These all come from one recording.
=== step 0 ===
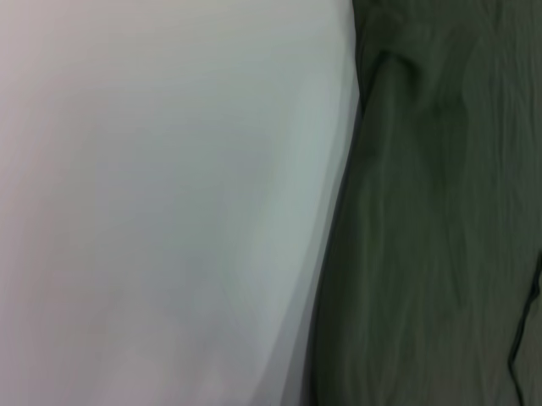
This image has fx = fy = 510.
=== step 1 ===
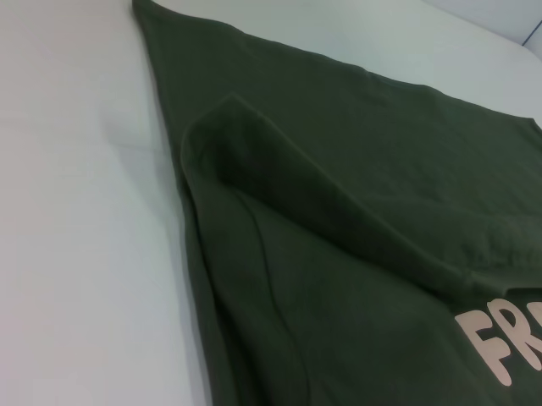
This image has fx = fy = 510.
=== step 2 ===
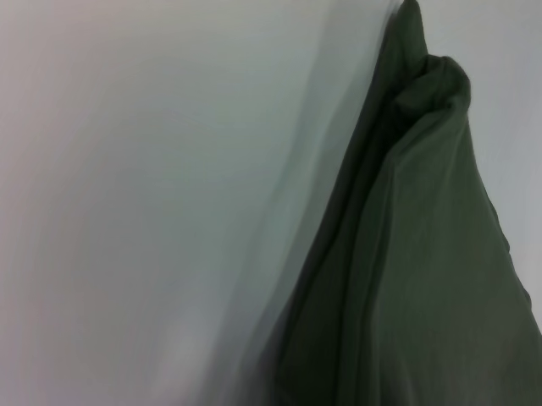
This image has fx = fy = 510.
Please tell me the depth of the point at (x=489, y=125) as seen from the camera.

About 14.4 inches

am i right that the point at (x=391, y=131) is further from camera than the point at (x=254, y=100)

Yes

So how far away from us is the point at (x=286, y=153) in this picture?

About 7.1 inches

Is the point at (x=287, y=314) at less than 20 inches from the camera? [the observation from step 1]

Yes

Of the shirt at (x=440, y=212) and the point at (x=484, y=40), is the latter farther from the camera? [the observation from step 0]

Yes

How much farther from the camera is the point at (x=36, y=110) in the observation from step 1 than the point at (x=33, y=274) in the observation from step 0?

6.3 inches

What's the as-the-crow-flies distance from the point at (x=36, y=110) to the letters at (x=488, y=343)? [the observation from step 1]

About 11.5 inches

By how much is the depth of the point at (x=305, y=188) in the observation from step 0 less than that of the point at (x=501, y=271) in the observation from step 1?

6.1 inches

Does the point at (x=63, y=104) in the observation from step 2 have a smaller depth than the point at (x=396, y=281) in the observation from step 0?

Yes

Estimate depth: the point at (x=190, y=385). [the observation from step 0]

About 6.4 inches

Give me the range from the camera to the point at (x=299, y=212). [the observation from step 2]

About 7.4 inches

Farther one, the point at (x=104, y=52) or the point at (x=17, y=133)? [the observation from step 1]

The point at (x=104, y=52)

